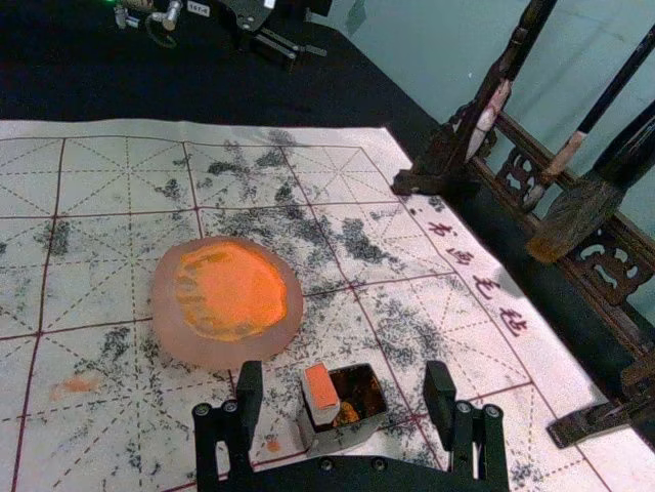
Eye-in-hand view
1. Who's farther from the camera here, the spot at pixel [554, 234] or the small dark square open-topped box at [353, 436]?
The spot at pixel [554, 234].
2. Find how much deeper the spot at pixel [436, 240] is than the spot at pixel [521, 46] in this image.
6.1 cm.
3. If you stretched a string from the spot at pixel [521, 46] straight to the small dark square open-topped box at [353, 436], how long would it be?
30.2 cm.
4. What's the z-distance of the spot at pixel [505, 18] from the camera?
45.8 cm.
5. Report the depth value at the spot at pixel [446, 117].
55.3 cm.
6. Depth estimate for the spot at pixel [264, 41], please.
32.2 cm.
